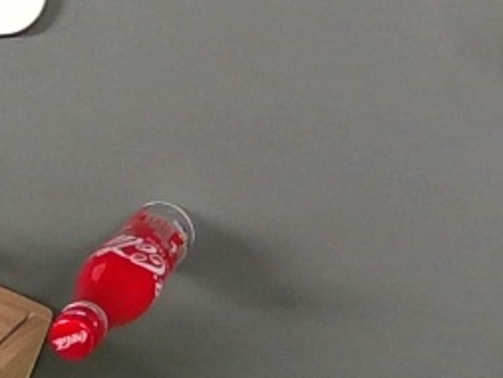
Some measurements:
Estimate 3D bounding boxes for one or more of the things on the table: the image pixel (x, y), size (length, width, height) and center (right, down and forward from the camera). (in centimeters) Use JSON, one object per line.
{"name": "red coca-cola bottle", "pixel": [128, 273], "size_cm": [4.9, 4.7, 17.6], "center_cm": [-8.1, 5.5, 54.8]}

